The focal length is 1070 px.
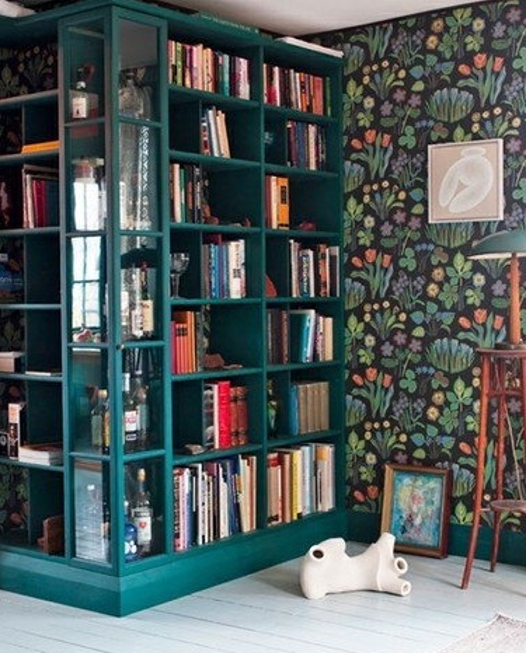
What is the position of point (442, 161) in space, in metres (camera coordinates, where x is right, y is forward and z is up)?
(0.89, 5.35, 0.82)

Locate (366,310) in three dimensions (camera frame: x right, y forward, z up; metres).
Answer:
(0.55, 5.67, 0.09)

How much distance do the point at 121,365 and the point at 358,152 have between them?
1.95 meters

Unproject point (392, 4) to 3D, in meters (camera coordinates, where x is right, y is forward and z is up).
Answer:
(0.63, 5.19, 1.56)

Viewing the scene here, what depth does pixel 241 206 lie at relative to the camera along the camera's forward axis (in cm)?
524

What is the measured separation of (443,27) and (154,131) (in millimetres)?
1681

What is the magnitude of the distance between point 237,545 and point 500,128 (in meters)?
2.36

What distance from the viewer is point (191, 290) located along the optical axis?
16.2 ft

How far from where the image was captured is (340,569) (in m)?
4.80

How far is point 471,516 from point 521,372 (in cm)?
91

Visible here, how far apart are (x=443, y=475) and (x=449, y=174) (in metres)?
1.49

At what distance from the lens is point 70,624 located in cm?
439

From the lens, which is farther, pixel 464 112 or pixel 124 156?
pixel 464 112

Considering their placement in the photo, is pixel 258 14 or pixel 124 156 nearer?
pixel 124 156

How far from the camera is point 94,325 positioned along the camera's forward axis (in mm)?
4539

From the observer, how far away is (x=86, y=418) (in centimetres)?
460

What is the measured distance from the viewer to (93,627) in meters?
4.35

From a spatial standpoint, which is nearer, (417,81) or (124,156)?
(124,156)

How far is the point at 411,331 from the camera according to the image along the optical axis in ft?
18.1

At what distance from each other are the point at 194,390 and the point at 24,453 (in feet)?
2.69

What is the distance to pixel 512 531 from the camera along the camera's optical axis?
17.1 feet
